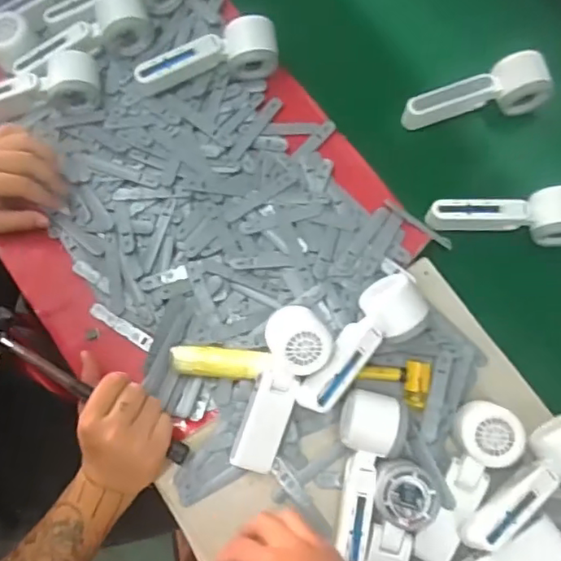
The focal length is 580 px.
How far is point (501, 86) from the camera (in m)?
0.652
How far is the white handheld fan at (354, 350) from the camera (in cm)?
58.1
